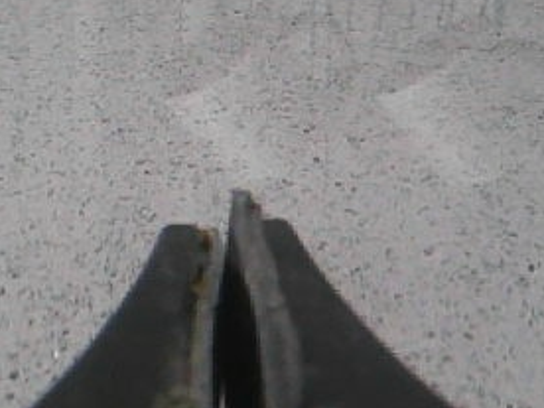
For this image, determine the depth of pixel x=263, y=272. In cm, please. Somewhere near 10.7 cm.
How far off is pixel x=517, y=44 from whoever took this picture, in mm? Somewhere near 478 mm.
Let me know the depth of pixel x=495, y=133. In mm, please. Approximately 402 mm.
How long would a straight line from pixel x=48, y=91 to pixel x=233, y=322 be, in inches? Somewhere around 12.3 in.
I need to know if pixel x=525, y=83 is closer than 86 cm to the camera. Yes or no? yes
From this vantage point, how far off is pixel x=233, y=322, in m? It's about 0.113 m away.
